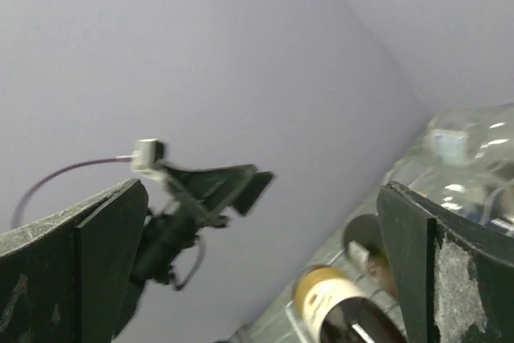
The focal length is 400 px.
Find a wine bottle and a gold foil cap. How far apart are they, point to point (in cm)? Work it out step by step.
Wine bottle: at (358, 336), depth ≈ 36.5 cm
Gold foil cap: at (320, 272), depth ≈ 47.4 cm
Difference across the image ≈ 3.3 cm
Depth difference = 47.4 - 36.5 = 10.9 cm
Straight-line distance = √(difference across the image² + depth difference²) = √(3.3² + 10.9²) = 11.4 cm
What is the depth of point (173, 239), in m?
0.52
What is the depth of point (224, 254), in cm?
87.6
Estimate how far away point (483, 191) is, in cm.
40.4
